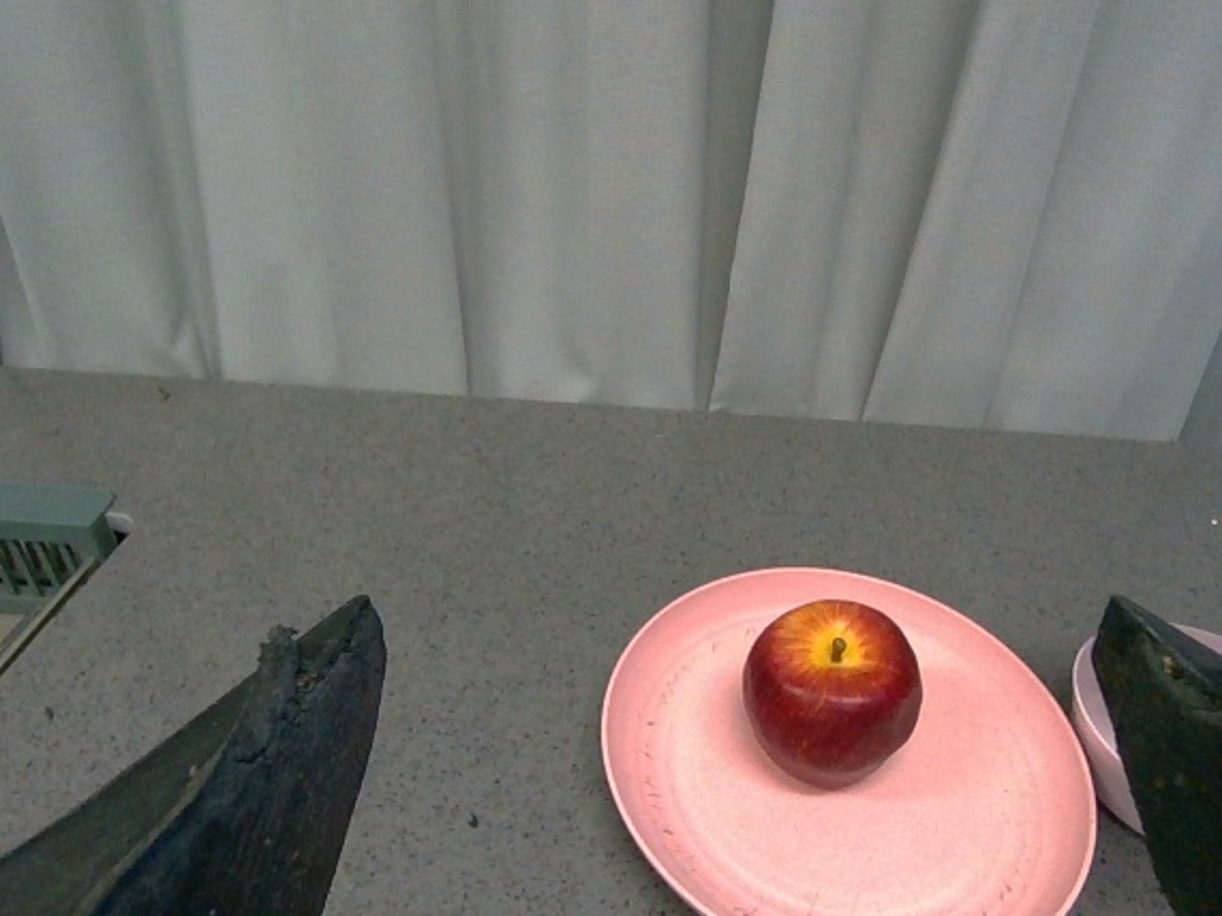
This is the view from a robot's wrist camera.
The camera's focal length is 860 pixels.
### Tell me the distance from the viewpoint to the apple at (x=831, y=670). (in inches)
The camera sees the apple at (x=831, y=670) at a depth of 14.7in.

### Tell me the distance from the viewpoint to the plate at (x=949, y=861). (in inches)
The camera sees the plate at (x=949, y=861) at a depth of 14.6in.

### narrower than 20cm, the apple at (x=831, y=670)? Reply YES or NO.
YES

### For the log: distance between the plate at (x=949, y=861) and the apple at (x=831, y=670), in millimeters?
The plate at (x=949, y=861) and the apple at (x=831, y=670) sit about 98mm from each other.

